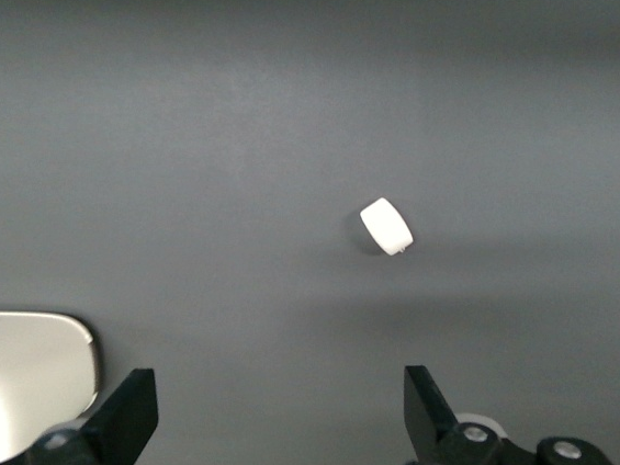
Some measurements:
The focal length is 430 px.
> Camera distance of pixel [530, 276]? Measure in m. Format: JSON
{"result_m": 0.503}
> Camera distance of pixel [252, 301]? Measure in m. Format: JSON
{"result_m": 0.521}
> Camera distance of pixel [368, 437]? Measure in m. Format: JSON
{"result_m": 0.546}
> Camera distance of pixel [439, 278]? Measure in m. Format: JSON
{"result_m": 0.508}
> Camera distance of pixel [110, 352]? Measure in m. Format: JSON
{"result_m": 0.540}
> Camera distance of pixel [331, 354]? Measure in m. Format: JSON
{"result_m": 0.529}
